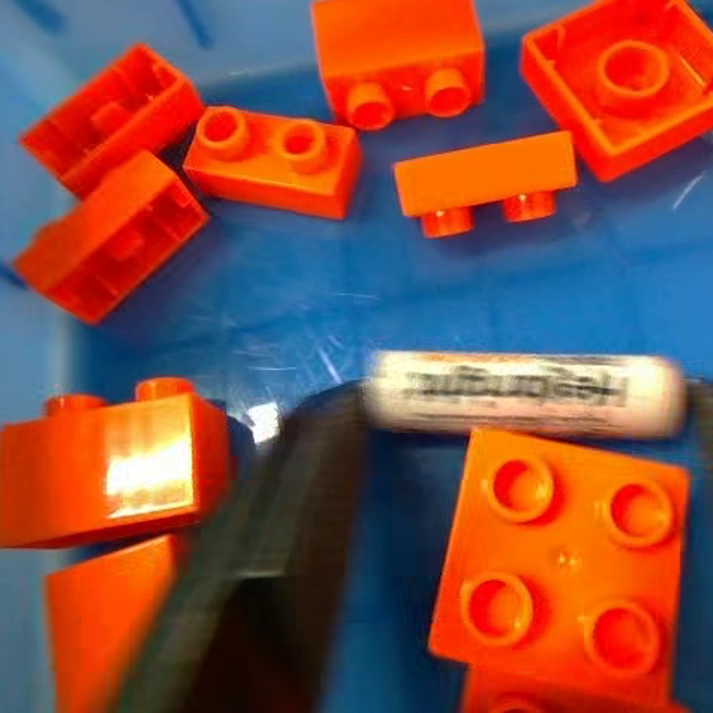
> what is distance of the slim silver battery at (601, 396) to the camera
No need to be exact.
0.10 m or so.
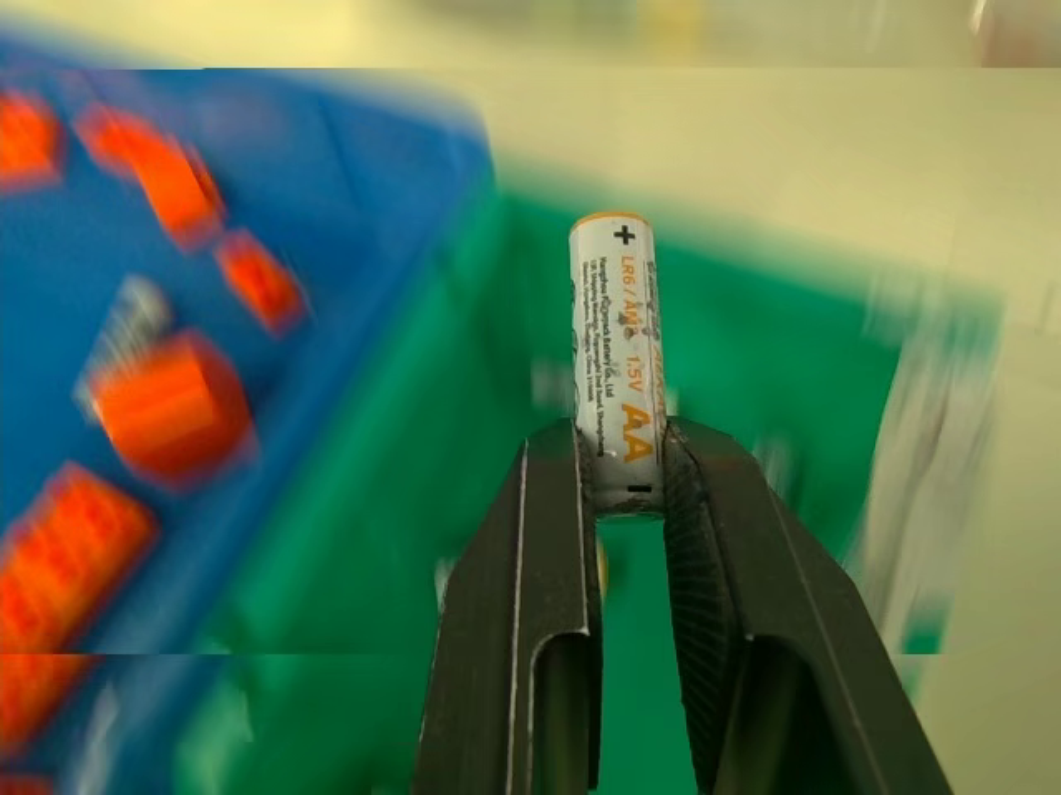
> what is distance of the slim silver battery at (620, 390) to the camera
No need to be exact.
0.09 m or so.
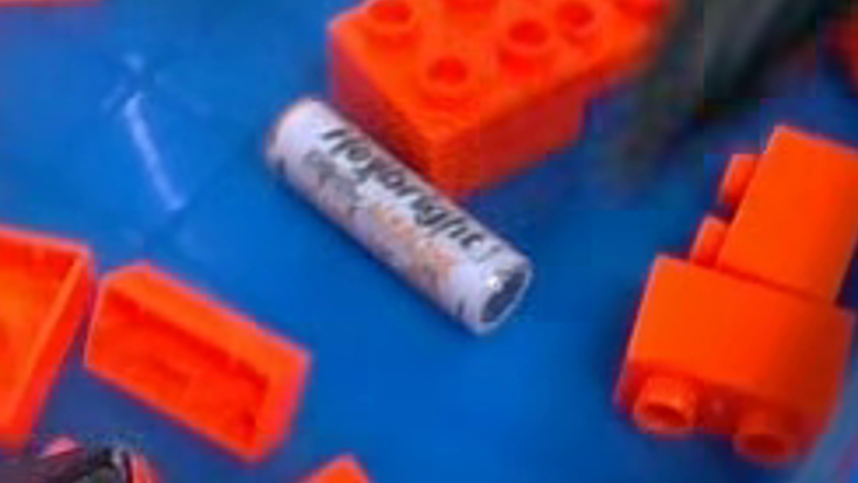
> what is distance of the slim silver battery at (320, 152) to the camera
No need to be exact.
0.21 m or so.
